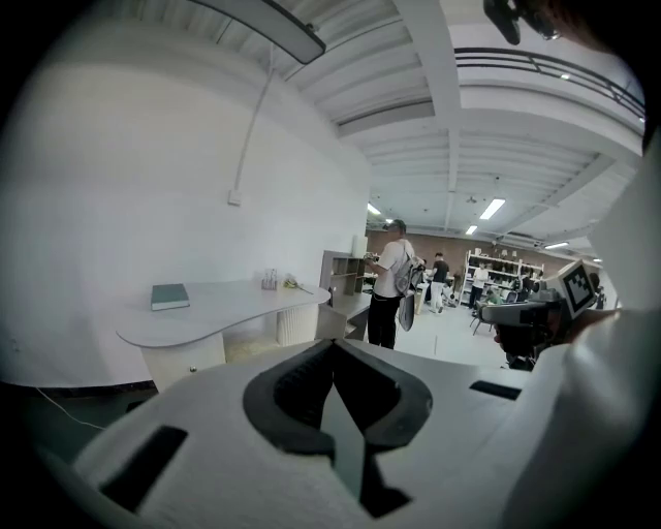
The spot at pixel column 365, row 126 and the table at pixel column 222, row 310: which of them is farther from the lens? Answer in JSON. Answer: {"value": "spot at pixel column 365, row 126"}
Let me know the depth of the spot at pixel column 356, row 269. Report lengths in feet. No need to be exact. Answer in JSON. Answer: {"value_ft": 7}
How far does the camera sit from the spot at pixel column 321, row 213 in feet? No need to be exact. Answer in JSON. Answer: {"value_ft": 5}
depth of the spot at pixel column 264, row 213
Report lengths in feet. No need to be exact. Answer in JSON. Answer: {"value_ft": 4}
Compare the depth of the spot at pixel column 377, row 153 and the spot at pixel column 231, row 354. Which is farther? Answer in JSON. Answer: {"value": "spot at pixel column 377, row 153"}
